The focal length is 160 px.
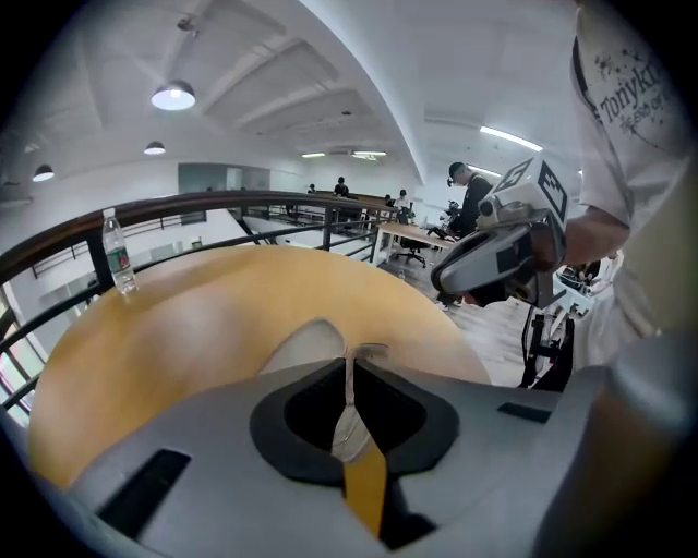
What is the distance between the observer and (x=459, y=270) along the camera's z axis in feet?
0.386

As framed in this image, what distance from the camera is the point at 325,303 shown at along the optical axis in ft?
1.339

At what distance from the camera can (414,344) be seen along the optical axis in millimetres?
319

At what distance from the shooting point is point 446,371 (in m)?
0.260

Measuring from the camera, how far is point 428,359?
286 millimetres

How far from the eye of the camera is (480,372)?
0.256 meters

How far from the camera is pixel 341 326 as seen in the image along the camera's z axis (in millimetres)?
344

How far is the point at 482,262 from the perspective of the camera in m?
0.110

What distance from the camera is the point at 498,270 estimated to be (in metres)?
0.107
